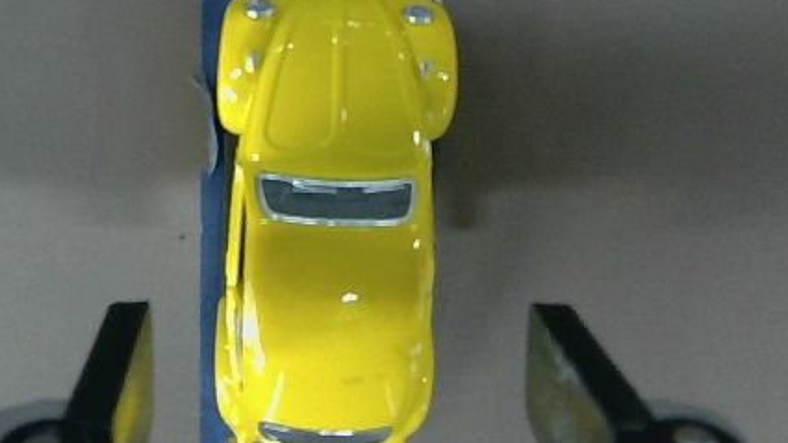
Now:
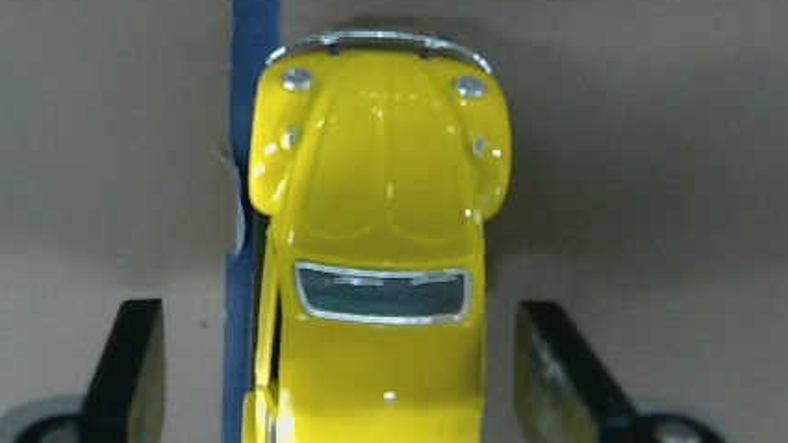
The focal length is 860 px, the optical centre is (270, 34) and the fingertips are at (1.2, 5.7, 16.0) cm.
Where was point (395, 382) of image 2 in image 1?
[348, 278]
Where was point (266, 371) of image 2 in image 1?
[234, 272]
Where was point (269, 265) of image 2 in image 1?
[237, 180]
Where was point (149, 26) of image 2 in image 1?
out of view
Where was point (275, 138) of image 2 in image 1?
[240, 63]
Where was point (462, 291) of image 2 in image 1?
[409, 199]
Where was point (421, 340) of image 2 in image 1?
[371, 240]
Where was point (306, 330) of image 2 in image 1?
[268, 232]
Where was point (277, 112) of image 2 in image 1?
[241, 39]
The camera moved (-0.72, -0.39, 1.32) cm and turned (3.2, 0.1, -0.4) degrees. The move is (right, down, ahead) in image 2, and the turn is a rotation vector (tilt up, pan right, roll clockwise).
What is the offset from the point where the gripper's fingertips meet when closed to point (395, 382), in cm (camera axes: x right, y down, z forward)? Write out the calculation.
Same point in image 1: (348, 278)
Lens distortion: small
Corrected for the turn = (348, 278) rotated by (-3.2, -0.1, 0.4) degrees = (346, 331)
Parallax in y = 331 - 382 = -51 px
Pixels from centre = 331 - 34 = 297 px
Depth = (focal length * move down - pixels from centre * move ahead) / parallax = (860 * (-0.39) - 297 * 1.32) / (-51) = (-335.4 - 392.04) / (-51) = -727.44 / (-51) = 14.3 cm
Right of the camera = (x - centre x) * depth / focal length = (395 - 270) * 14.3 / 860 = 2.1 cm
Down from the camera = (y - centre y) * depth / focal length = (382 - 34) * 14.3 / 860 = 5.8 cm
From the fingertips = (right, down, depth) - fingertips = (2.1, 5.8, 14.3) - (1.2, 5.7, 16.0) = (0.9, 0.1, -1.7) cm
Is that point where the fingertips would close? yes
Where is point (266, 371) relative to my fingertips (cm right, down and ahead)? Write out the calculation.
Same point in image 1: (234, 272)
Lens distortion: small
Corrected for the turn = (234, 272) rotated by (-3.2, -0.1, 0.4) degrees = (230, 324)
Parallax in y = 324 - 371 = -47 px
Pixels from centre = 324 - 34 = 290 px
Depth = (focal length * move down - pixels from centre * move ahead) / parallax = (860 * (-0.39) - 290 * 1.32) / (-47) = (-335.4 - 382.8) / (-47) = -718.2 / (-47) = 15.3 cm
Right of the camera = (x - centre x) * depth / focal length = (266 - 270) * 15.3 / 860 = -0.1 cm
Down from the camera = (y - centre y) * depth / focal length = (371 - 34) * 15.3 / 860 = 6.0 cm
From the fingertips = (right, down, depth) - fingertips = (-0.1, 6.0, 15.3) - (1.2, 5.7, 16.0) = (-1.3, 0.3, -0.7) cm
Is that point where the fingertips would close? yes
